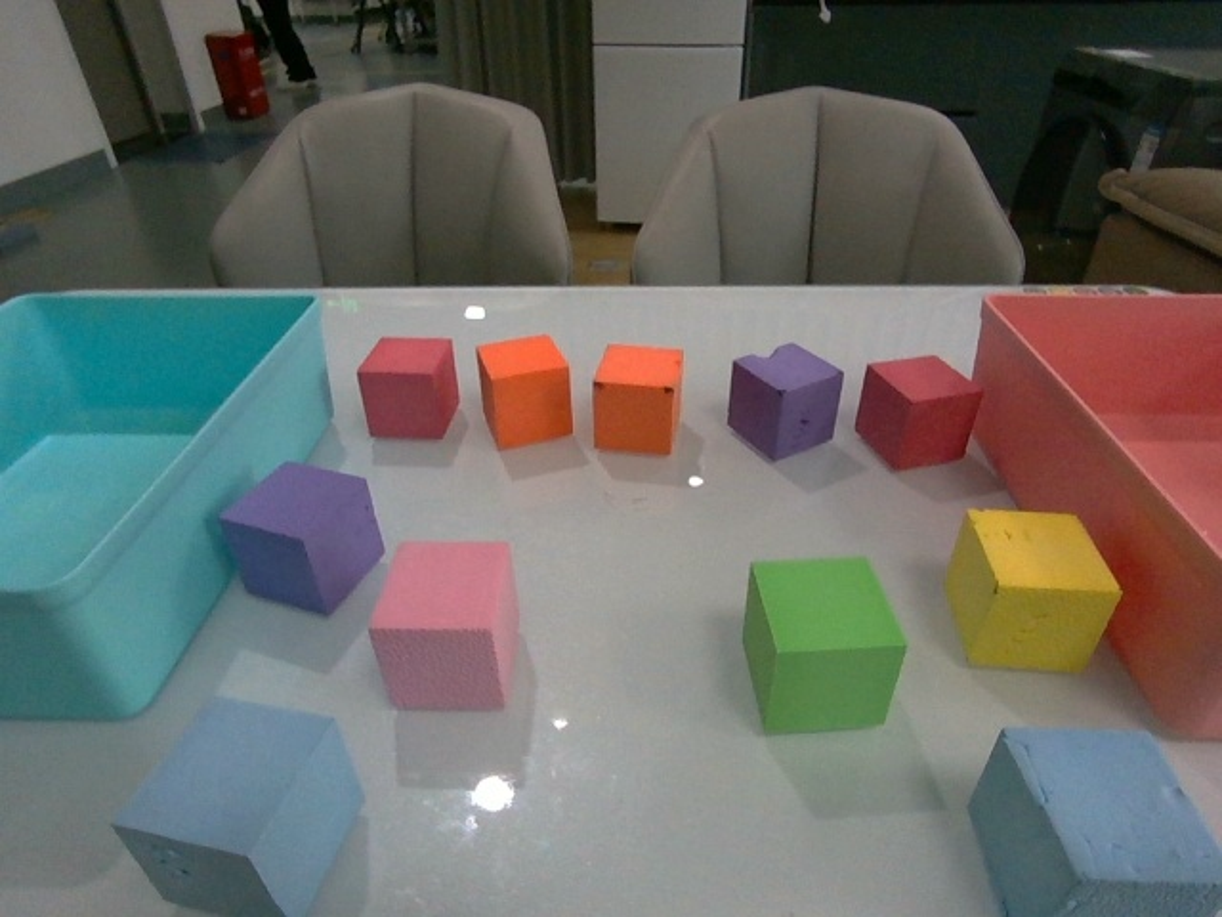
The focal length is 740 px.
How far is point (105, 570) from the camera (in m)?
0.34
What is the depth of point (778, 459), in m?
0.56
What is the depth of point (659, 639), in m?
0.46
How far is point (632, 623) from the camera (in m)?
0.47
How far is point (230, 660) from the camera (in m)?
0.42
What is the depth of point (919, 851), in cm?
34.9
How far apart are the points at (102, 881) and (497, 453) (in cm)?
34.9
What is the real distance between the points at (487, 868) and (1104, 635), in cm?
33.1
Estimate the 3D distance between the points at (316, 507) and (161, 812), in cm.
18.0
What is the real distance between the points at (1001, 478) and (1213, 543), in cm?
21.1
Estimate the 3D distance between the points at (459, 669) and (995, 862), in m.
0.25
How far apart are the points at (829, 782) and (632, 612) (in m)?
0.15
